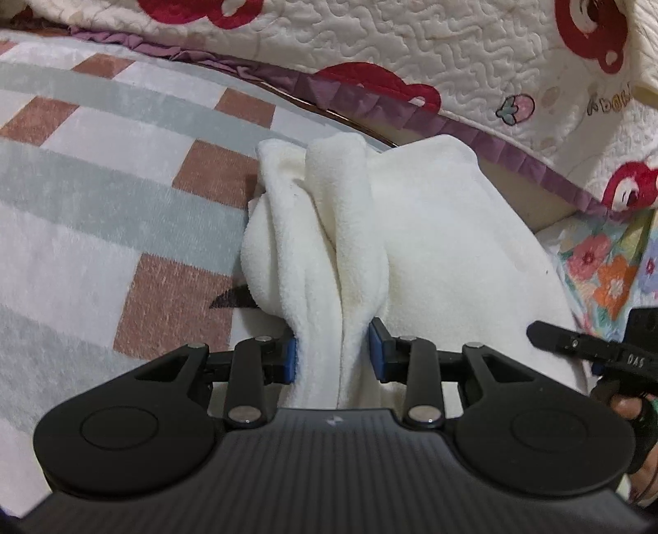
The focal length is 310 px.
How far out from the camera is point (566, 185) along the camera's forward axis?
0.503 metres

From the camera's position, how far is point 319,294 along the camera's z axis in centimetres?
13.6

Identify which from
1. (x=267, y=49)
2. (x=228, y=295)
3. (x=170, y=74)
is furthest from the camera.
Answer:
(x=267, y=49)

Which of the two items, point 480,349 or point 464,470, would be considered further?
point 480,349

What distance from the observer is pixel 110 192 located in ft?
0.589

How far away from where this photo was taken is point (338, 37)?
0.339 m

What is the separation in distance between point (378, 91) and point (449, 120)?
0.127 m

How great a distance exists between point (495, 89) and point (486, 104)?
0.100ft

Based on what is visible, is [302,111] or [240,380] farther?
[302,111]

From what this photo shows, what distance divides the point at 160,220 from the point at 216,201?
51 millimetres

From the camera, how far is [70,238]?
0.146m

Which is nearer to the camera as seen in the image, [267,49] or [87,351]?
[87,351]

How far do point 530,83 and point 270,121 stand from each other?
16.42 inches

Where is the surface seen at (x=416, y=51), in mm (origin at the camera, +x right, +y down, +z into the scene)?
(117, -282, 353)

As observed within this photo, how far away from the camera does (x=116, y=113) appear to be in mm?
218

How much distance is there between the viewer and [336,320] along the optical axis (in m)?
0.132

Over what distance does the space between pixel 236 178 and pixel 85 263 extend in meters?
0.148

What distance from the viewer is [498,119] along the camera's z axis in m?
0.429

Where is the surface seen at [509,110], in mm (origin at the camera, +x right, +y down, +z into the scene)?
(298, -240, 415)

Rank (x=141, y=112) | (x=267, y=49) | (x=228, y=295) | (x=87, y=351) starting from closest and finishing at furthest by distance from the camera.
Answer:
(x=87, y=351) → (x=228, y=295) → (x=141, y=112) → (x=267, y=49)

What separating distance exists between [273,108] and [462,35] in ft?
0.952

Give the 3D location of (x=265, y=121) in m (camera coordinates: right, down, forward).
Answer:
(-0.078, -0.153, 0.328)

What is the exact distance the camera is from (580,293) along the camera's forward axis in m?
0.676
